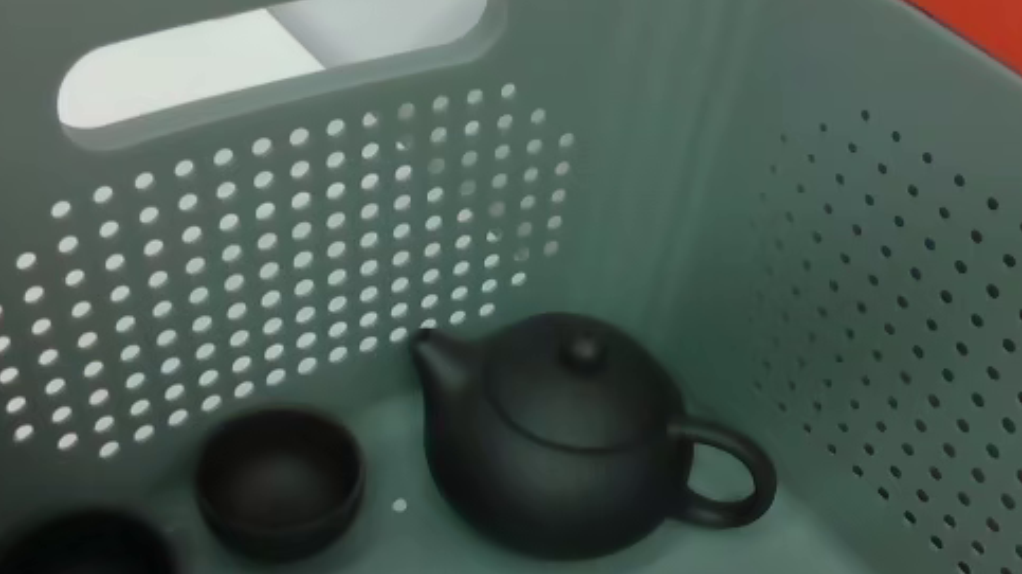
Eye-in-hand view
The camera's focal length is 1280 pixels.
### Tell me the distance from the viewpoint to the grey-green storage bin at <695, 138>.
Roughly 37.8 cm from the viewpoint.

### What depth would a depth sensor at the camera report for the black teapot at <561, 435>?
That's 36.6 cm.

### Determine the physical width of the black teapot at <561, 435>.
The black teapot at <561, 435>: about 8.3 cm.

